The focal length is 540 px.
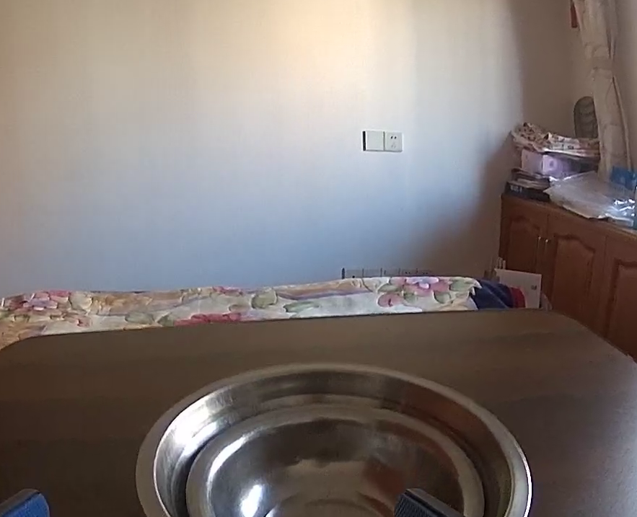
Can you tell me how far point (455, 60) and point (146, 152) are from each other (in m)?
1.377

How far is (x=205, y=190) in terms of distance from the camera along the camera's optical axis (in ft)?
7.125

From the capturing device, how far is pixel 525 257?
221.7cm

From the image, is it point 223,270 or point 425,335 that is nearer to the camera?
point 425,335

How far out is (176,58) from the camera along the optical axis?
203.4 cm

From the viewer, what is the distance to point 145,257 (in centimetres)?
218.2

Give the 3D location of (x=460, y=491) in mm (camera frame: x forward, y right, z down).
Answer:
(227, 69, 103)

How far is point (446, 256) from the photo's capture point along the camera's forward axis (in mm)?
2410

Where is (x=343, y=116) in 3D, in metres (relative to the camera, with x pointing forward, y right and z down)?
(2.204, 0.118, -0.595)

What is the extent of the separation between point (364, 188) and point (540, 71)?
106.1 centimetres

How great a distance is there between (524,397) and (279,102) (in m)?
1.899

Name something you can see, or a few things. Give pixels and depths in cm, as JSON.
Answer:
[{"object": "flowered bed", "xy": [221, 300], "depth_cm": 146.5}, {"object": "dark table", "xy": [509, 390], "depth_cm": 44.3}, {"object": "large bowl", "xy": [221, 419], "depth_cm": 26.6}]

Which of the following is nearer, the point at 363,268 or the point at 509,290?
the point at 509,290

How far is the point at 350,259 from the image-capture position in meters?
2.339

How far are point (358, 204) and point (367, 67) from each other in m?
0.593

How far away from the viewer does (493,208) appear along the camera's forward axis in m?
2.400

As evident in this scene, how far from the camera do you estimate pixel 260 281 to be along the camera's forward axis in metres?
2.290
